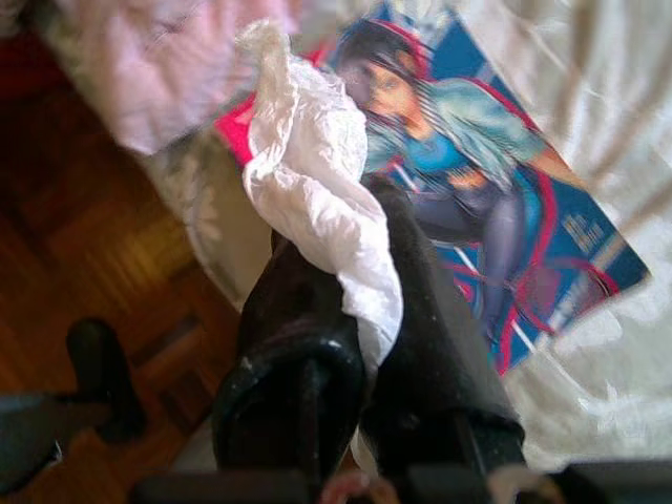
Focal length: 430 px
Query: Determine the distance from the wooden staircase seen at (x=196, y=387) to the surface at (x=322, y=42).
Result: No wooden staircase visible
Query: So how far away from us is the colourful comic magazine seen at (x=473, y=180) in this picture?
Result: 0.235 m
